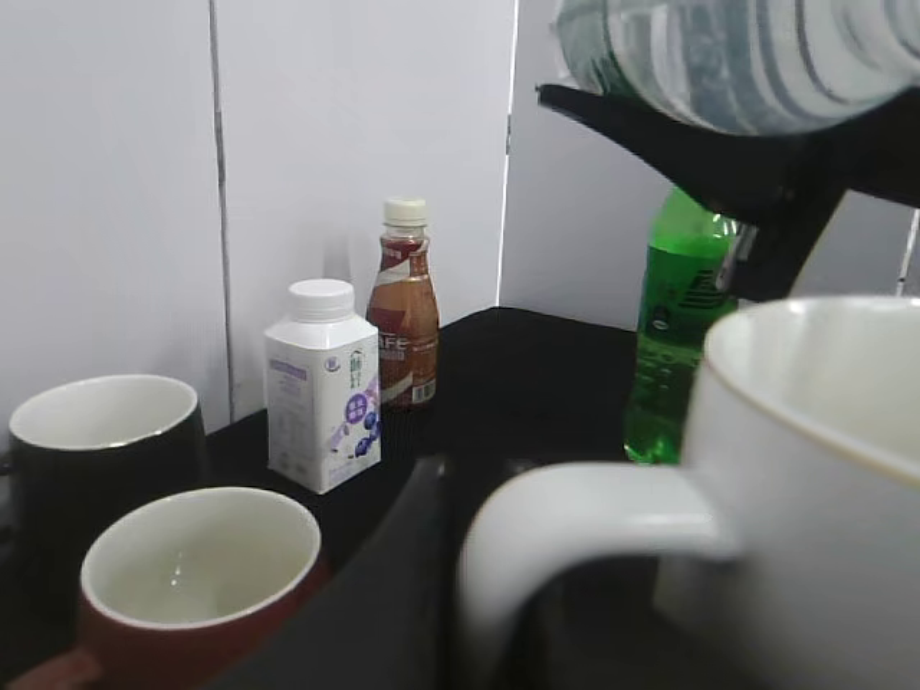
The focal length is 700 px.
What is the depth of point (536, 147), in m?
0.888
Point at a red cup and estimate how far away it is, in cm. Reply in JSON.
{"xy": [201, 575], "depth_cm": 29.3}
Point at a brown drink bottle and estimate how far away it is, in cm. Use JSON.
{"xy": [403, 324], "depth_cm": 56.7}
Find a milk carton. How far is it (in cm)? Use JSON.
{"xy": [324, 381], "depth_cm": 44.3}
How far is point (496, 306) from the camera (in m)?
0.915
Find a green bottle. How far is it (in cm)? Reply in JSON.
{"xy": [676, 331], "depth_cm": 44.6}
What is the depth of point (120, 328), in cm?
45.5
